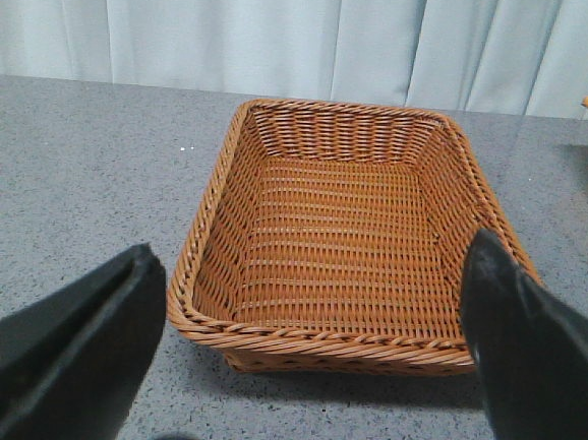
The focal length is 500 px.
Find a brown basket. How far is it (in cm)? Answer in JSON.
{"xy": [342, 211], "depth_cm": 48.4}
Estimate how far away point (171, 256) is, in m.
0.421
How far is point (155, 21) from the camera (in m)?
0.677
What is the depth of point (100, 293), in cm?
8.1
